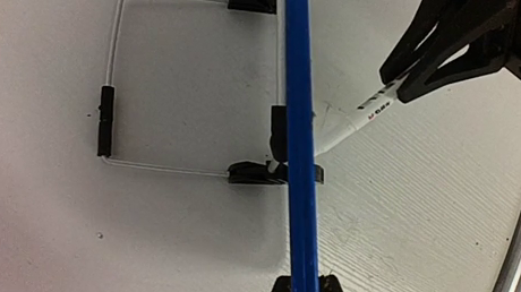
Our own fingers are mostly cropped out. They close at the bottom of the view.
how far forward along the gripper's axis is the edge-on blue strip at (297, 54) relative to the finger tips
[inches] 1.0
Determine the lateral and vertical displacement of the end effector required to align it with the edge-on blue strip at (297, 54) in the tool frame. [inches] left 0.1, up 2.2
